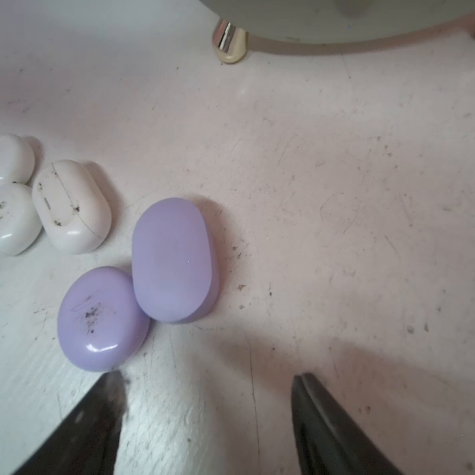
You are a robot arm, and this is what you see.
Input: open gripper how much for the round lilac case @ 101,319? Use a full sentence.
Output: A grasp on the round lilac case @ 101,319 requires a jaw opening of about 4.4 centimeters.
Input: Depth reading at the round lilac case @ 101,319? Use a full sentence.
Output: In this image, the depth of the round lilac case @ 101,319 is roughly 13.0 centimeters.
